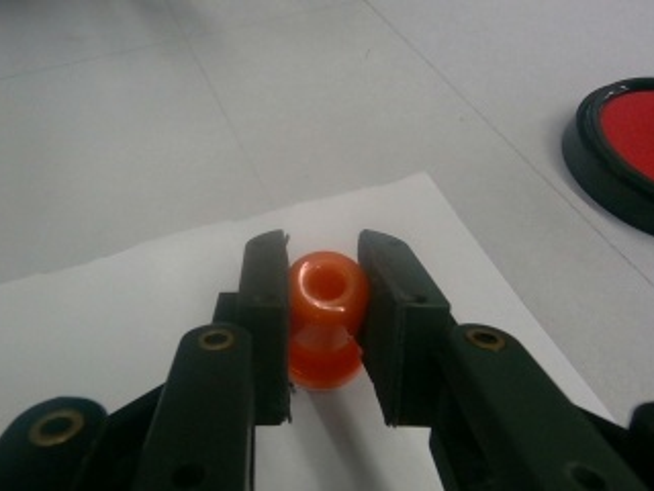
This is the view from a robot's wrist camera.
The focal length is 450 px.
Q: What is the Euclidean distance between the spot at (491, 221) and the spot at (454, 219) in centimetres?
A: 1.2cm
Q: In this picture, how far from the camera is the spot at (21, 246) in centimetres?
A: 12.8cm
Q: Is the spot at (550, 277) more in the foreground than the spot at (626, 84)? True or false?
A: True
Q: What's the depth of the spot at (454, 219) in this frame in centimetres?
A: 14.8cm
